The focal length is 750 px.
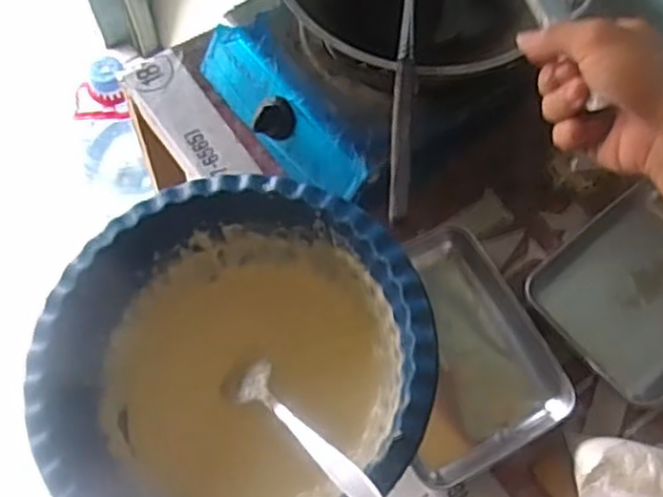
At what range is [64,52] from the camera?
7.679 ft

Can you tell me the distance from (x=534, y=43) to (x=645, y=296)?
521mm

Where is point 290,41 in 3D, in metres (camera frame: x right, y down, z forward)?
(-0.045, -0.241, 0.907)

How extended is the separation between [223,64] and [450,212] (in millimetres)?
335

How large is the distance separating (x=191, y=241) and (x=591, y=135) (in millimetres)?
267

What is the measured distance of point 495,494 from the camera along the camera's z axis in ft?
2.557

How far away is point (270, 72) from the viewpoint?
0.924 meters

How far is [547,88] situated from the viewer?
465 millimetres

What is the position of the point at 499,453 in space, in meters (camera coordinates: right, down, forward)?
(0.184, 0.225, 0.791)

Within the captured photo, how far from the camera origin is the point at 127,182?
1622 millimetres

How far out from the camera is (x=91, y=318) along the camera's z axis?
1.567 feet

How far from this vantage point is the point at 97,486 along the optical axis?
1.398ft

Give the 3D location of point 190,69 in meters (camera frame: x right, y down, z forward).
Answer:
(-0.177, -0.226, 0.998)

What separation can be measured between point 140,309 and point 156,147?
0.579 meters

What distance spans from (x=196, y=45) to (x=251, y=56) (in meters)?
0.119

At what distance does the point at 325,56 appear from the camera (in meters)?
0.899

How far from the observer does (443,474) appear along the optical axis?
785mm

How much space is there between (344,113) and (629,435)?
1.582 feet
